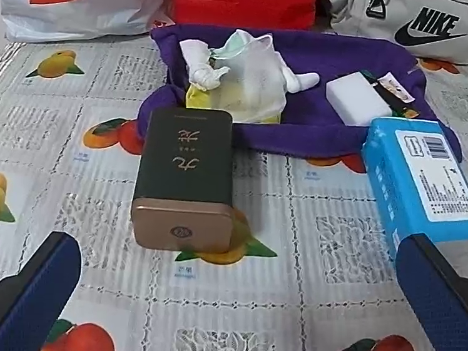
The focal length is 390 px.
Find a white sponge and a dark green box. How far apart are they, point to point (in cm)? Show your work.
White sponge: at (355, 100), depth: about 44.6 cm
Dark green box: at (186, 169), depth: about 31.2 cm
Difference in the image plane: about 19.4 cm
Depth difference = 44.6 - 31.2 = 13.4 cm
Total distance = sqrt(difference in the image plane^2 + depth difference^2) = sqrt(19.4^2 + 13.4^2) = 23.6 cm
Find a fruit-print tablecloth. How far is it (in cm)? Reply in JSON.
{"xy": [233, 350], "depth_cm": 26.1}
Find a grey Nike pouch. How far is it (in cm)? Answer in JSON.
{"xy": [414, 6], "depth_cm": 55.8}
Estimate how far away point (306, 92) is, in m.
0.50
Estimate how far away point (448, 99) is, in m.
0.54
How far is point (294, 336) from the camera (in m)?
0.27
